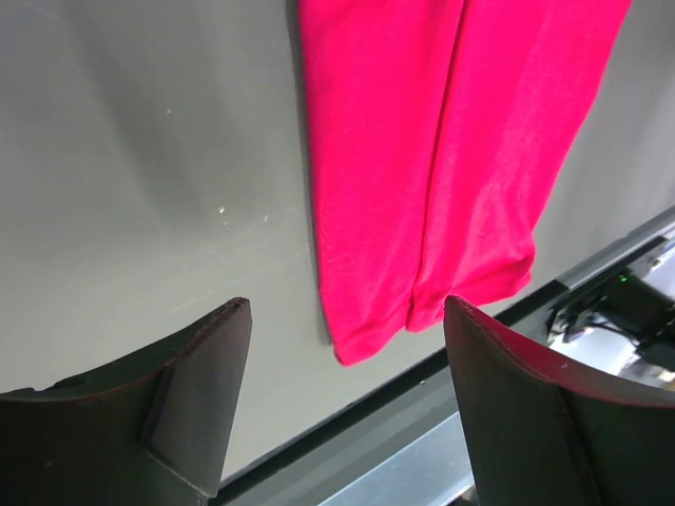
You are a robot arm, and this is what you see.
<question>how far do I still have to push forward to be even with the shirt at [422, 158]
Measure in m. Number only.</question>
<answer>0.089</answer>
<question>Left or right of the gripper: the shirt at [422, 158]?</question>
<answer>right</answer>
